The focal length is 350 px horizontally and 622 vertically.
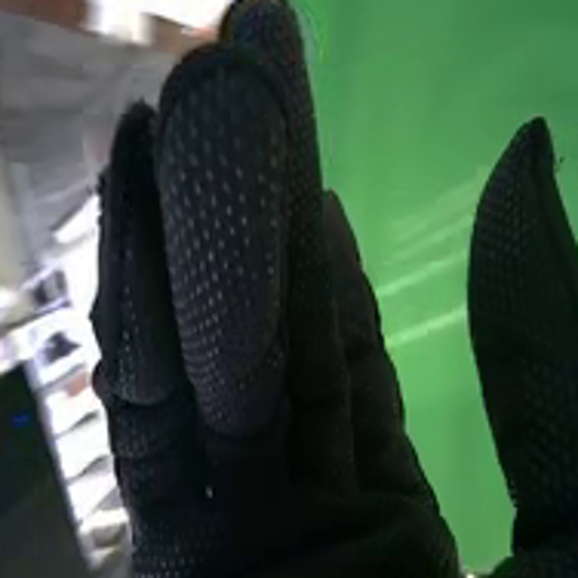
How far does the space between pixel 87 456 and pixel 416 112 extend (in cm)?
481.5

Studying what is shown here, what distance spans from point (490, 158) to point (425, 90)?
21.9 centimetres

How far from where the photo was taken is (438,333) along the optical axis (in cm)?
116.1

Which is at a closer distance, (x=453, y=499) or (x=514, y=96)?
(x=514, y=96)

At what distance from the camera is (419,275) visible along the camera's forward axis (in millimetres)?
1160

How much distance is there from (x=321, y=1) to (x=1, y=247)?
1897 millimetres

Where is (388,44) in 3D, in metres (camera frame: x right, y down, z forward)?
(0.316, -0.435, 1.116)

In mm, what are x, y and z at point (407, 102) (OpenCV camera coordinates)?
(374, -330, 1112)

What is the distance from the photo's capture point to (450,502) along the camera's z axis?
48.47 inches

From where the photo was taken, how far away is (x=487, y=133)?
1.023m

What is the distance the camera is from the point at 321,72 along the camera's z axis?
1.223 metres

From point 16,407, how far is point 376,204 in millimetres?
1039

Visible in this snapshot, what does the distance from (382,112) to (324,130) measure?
0.205 m

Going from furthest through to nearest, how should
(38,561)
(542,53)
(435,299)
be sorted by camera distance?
1. (435,299)
2. (542,53)
3. (38,561)

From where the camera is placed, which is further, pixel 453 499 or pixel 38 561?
pixel 453 499

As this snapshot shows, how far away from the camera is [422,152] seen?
110.9 cm

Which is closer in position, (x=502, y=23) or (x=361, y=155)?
(x=502, y=23)

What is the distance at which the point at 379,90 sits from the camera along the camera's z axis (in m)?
1.144

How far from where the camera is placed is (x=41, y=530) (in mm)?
706

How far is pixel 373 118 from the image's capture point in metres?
1.162

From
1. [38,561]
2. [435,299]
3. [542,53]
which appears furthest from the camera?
[435,299]

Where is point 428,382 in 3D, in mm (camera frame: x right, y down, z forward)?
(482, 183, 1198)

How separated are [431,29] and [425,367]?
60.8 cm
